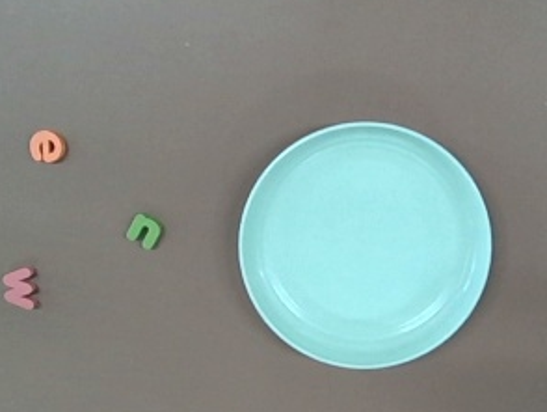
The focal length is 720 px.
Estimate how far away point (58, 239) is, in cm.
59.3
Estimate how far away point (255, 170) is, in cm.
57.7
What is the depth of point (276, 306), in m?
0.587
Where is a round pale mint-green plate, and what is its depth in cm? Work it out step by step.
Pixel: (365, 228)
Opposite edges: (239, 246), (490, 246)
Size in the image = 490 − 239 = 251 px
Real size ≈ 19.7 cm
Depth = focal length × real size / size in the image = 720 × 19.7 / 251 = 56.5 cm
